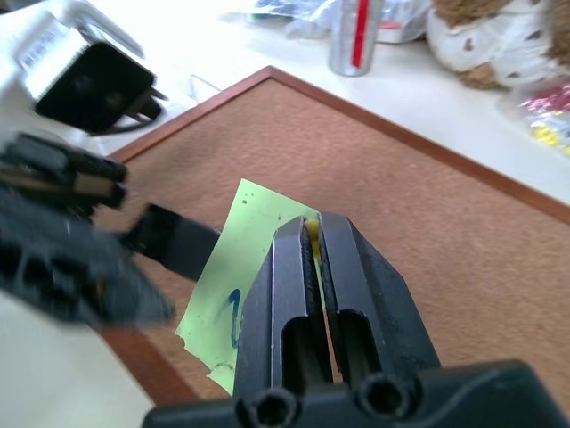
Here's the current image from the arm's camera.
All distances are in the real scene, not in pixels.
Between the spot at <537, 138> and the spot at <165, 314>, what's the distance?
39.4 cm
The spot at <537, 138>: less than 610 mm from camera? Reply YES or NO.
YES
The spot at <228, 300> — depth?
12.1 cm
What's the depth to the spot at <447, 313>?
22.2 cm
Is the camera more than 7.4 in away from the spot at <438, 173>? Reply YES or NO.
YES
